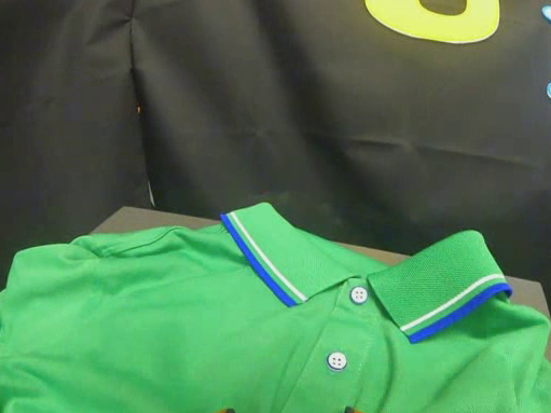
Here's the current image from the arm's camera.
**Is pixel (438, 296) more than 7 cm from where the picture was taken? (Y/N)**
Y

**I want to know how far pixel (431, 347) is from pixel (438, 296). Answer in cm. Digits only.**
3

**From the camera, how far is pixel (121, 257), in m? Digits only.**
0.21

